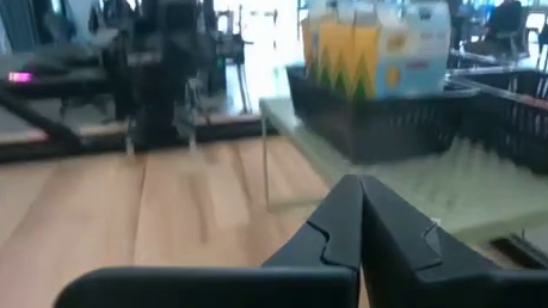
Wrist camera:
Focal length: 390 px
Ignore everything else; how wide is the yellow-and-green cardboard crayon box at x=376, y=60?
5.6 cm
